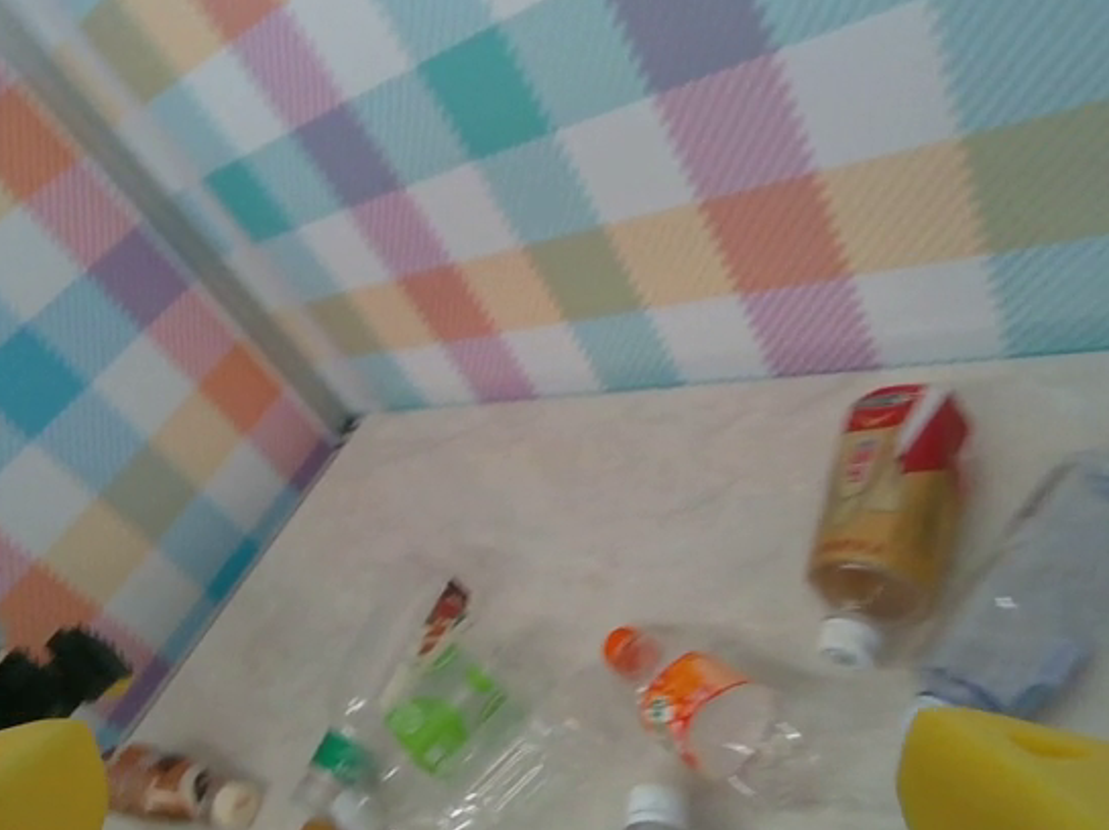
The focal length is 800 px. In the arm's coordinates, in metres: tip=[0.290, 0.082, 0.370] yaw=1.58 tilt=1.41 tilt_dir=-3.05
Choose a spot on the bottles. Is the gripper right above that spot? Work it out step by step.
Bottles: at (698, 706)
Spot straight below the gripper: below the picture
Gap right in the picture ≈ -0.035 m
Gap up in the picture ≈ 0.210 m
Picture right, in the arm's axes = (cos(yaw), sin(yaw)) = (cos(1.58), sin(1.58)) = (-0.009, 1.000)
Picture up, in the arm's axes = (-sin(yaw), cos(yaw)) = (-1.000, -0.009)
Move = gap right * picture right + gap up * picture up = -0.035 * (-0.009, 1.000) + 0.210 * (-1.000, -0.009) = (-0.210, -0.037) m
Goal = tip + move = (0.290, 0.082) + (-0.210, -0.037) = (0.080, 0.045) m
Length of the move = sqrt((-0.210)^2 + (-0.037)^2) = 0.213 m
Lined up (within 0.02 m)? 0.213 >= 0.02, so no
